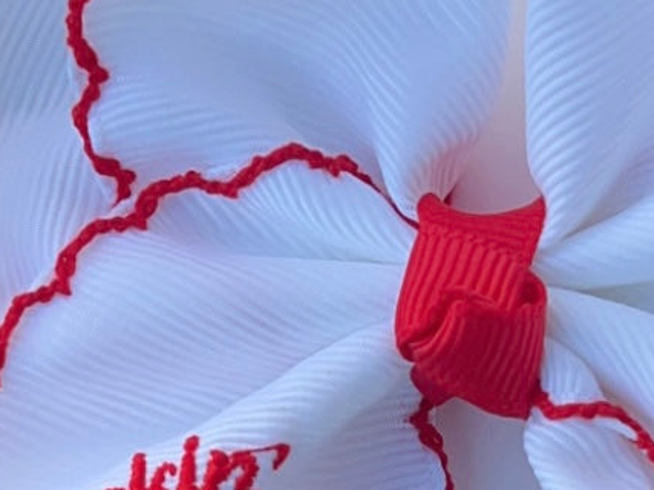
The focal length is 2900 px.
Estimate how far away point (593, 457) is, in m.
0.238
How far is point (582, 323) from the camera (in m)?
0.243
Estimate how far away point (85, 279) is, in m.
0.240
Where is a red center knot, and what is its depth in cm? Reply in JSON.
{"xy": [474, 305], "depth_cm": 23.4}
